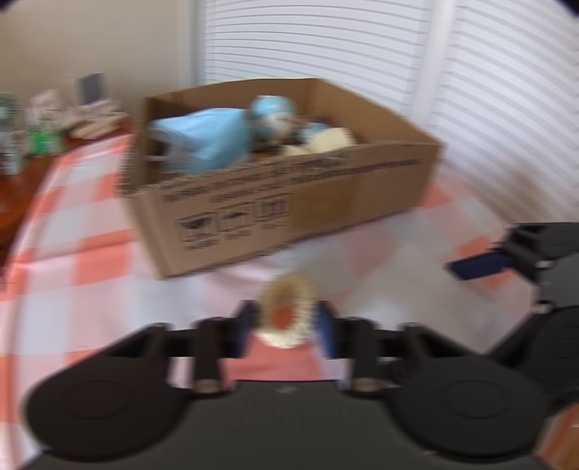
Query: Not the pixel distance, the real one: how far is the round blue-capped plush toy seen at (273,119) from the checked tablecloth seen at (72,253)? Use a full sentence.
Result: Between the round blue-capped plush toy seen at (273,119) and the checked tablecloth seen at (72,253), the distance is 0.231m.
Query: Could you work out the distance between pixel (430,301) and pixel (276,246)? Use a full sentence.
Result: The 3D distance between pixel (430,301) and pixel (276,246) comes to 0.124m.
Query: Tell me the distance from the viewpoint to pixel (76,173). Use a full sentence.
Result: Pixel (76,173) appears at a camera distance of 0.273m.
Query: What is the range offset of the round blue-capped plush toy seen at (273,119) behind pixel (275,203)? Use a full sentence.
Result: Relative to pixel (275,203), the round blue-capped plush toy seen at (273,119) is further back by 0.078m.
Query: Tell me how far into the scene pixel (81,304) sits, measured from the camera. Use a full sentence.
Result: The camera is separated from pixel (81,304) by 0.156m.
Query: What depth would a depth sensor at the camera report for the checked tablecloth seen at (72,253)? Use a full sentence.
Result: The picture puts the checked tablecloth seen at (72,253) at a depth of 0.186m.
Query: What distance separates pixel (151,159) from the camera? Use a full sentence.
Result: The estimated depth of pixel (151,159) from the camera is 0.211m.
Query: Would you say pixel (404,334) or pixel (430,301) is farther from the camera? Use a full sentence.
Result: Comparing pixel (430,301) and pixel (404,334), the more distant object is pixel (430,301).
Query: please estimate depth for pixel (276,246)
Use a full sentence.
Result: The estimated depth of pixel (276,246) from the camera is 0.202m.
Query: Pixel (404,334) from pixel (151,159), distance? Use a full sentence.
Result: The distance separating pixel (404,334) and pixel (151,159) is roughly 0.231m.
